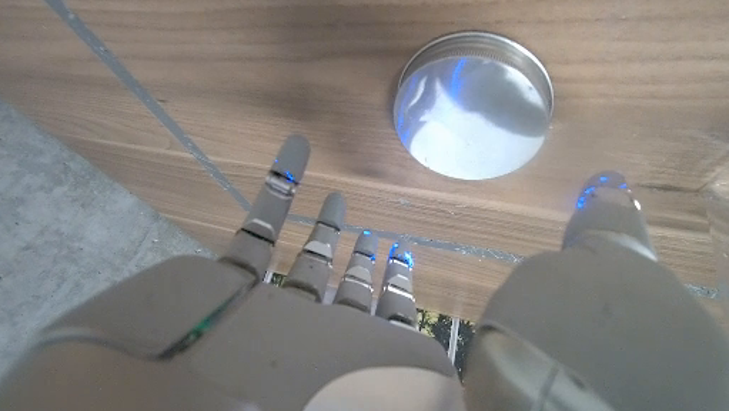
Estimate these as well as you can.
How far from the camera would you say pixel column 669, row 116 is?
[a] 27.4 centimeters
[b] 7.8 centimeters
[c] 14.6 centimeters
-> c
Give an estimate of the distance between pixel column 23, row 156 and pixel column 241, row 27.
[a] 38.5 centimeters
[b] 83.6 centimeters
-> a
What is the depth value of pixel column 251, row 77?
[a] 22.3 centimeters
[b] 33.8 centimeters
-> a
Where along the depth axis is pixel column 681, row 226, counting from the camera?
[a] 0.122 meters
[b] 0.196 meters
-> b
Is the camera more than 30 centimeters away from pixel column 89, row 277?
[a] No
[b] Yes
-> b
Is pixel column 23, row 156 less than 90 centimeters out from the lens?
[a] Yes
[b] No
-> a
